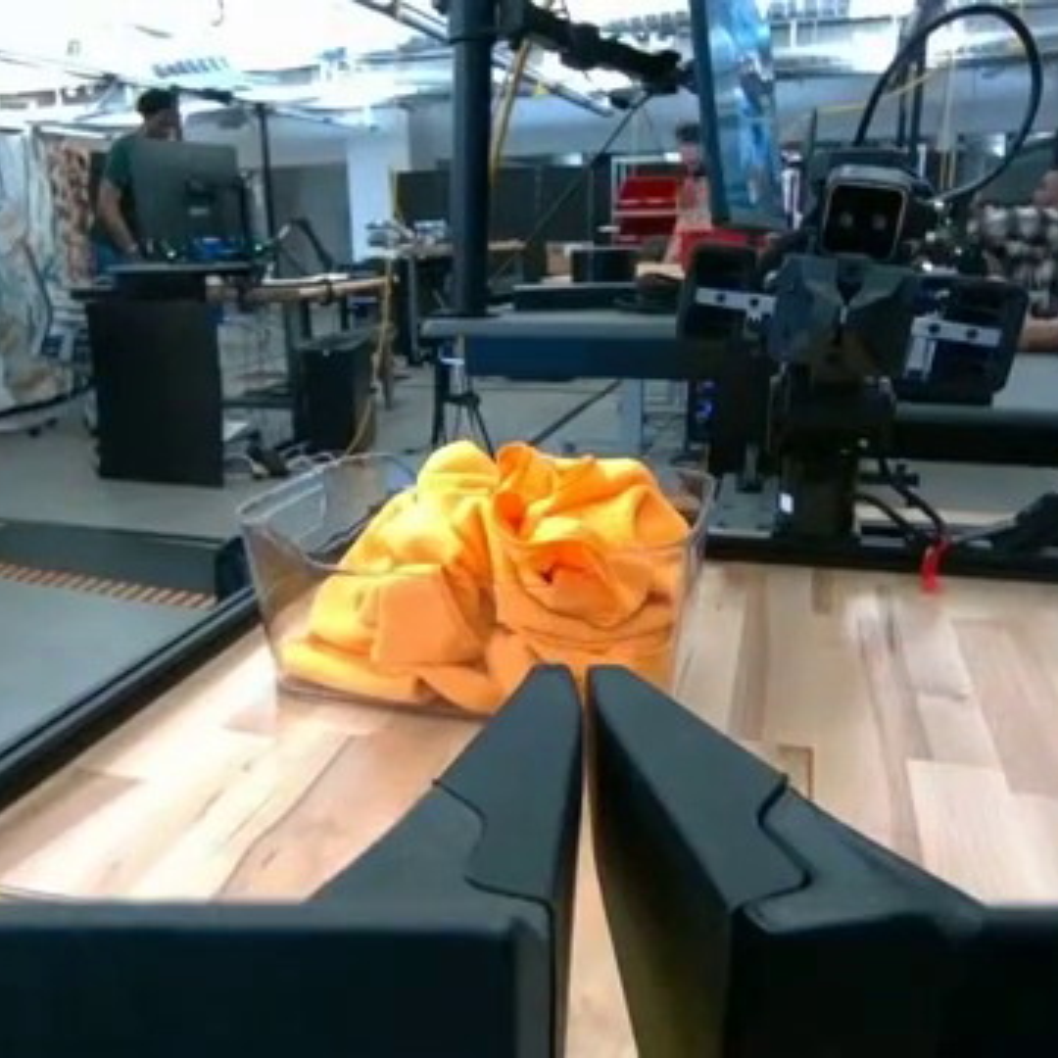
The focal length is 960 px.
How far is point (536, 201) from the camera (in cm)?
595.6
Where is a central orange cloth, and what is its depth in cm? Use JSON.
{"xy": [509, 571], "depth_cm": 47.5}
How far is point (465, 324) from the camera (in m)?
1.164
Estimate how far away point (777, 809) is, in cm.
7.0
